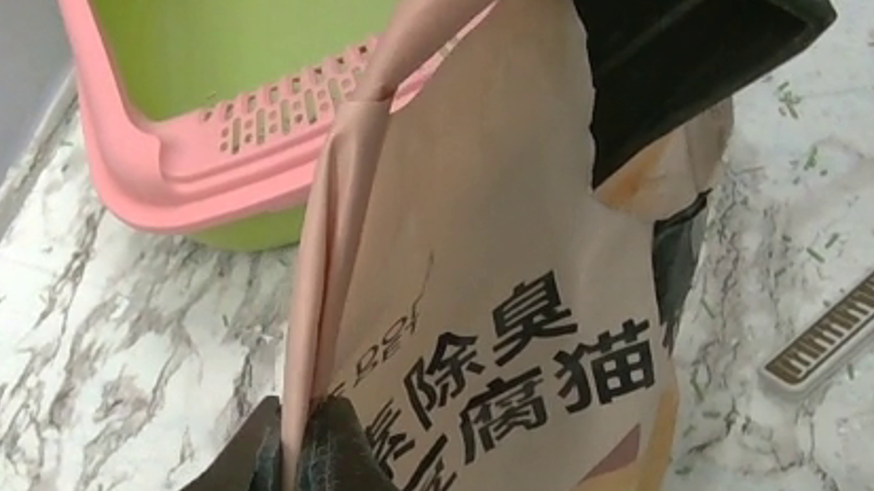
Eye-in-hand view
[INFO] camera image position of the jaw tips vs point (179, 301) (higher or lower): Lower.
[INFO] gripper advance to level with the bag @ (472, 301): 0.036 m.
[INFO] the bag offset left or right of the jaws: Right by 0.036 m.
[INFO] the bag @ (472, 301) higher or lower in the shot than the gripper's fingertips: Higher.
